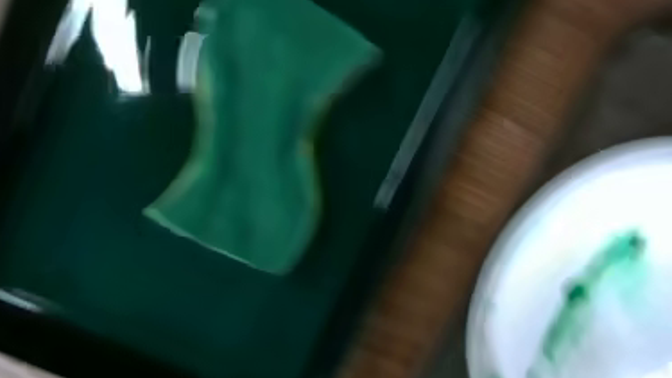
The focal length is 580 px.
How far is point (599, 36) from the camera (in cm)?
27.5
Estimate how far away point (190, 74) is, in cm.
26.9
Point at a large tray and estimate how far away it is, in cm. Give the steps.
Position in the image: (56, 278)
Opposite edges: (3, 24), (423, 199)
Size in pixels = sqrt((423 - 3)**2 + (199 - 24)**2) = 455 px
Actual size ~ 20.3 cm
Distance = focal length * actual size / size in pixels = 580 * 20.3 / 455 = 25.9 cm
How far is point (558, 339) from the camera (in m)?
0.299
